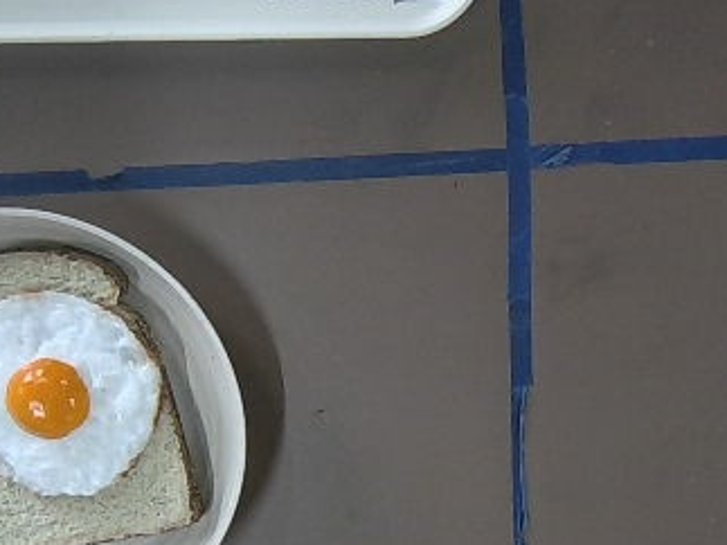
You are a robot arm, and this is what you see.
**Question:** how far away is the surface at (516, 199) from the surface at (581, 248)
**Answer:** 1.4 in

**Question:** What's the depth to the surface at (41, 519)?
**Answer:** 18.4 in

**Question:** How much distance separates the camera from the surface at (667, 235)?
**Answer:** 18.0 in

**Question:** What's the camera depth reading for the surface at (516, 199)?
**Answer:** 18.1 in

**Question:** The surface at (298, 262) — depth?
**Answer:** 18.5 in

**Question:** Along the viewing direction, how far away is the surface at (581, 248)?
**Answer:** 18.1 in

